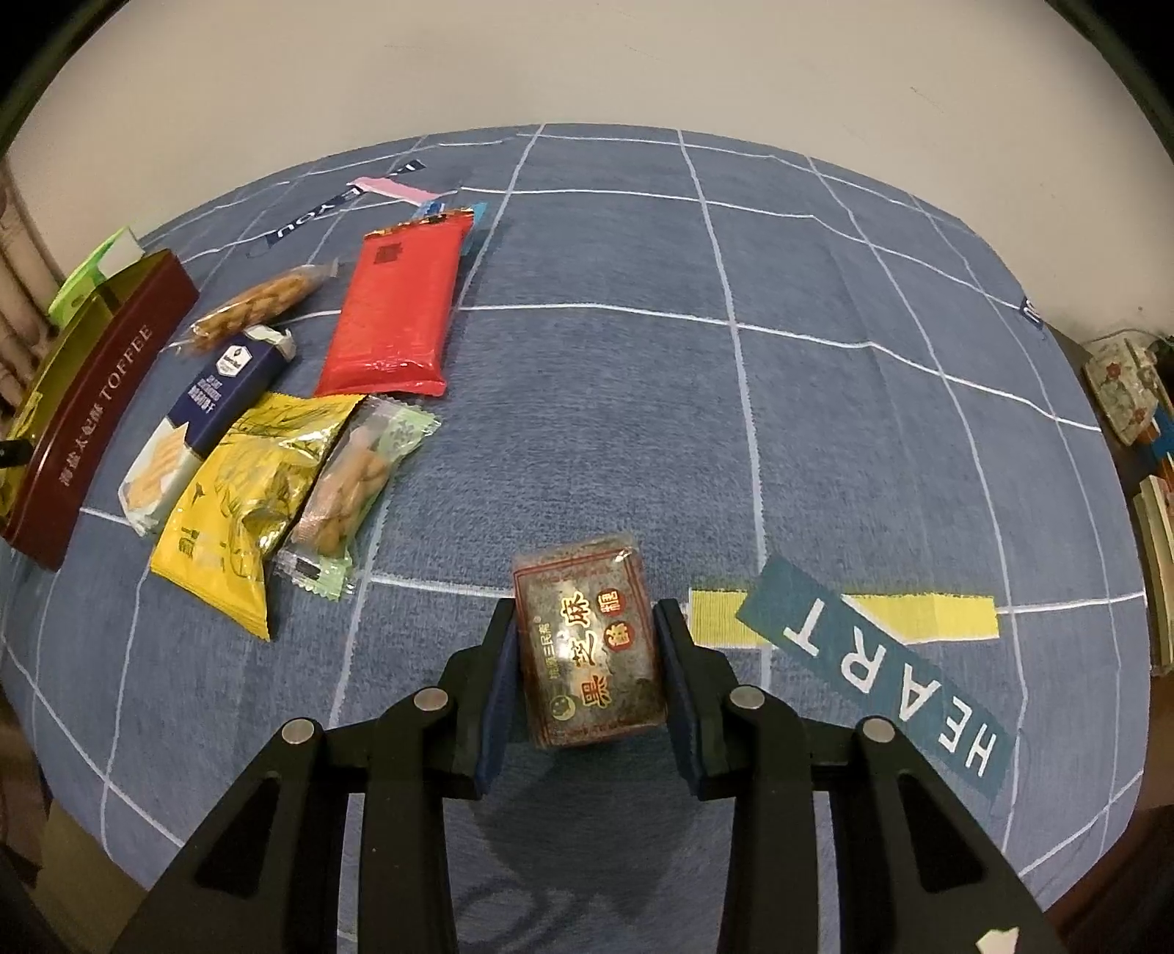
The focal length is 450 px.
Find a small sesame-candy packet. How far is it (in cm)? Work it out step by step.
Pixel: (585, 614)
Edges: (521, 650), (653, 632)
Size in pixels = √((653 - 521)² + (650 - 632)²) = 133 px
True size ≈ 3.2 cm
Depth = focal length · true size / size in pixels = 450 · 3.2 / 133 = 10.8 cm
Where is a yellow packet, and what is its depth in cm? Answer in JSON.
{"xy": [242, 498], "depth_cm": 11.7}
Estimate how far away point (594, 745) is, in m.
0.109
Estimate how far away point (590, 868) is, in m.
0.092
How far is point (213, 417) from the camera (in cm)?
14.1
